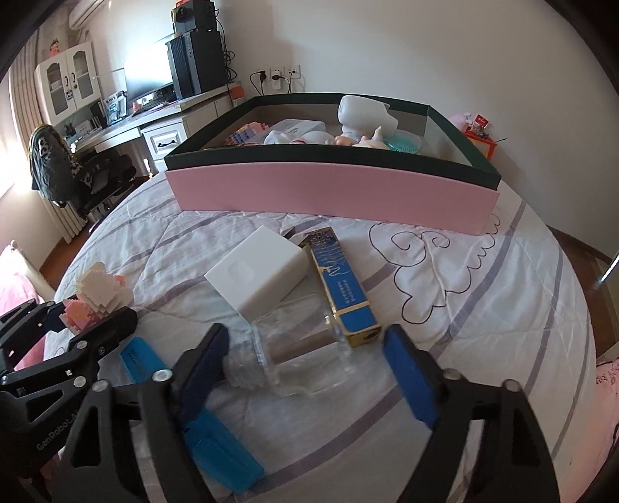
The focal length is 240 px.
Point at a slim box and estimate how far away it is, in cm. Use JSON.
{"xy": [349, 303], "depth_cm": 11.8}
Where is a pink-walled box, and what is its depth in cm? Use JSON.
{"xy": [448, 191], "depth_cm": 14.3}
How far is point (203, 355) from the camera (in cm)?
8.3
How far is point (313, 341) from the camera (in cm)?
11.9
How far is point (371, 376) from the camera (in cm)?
10.4
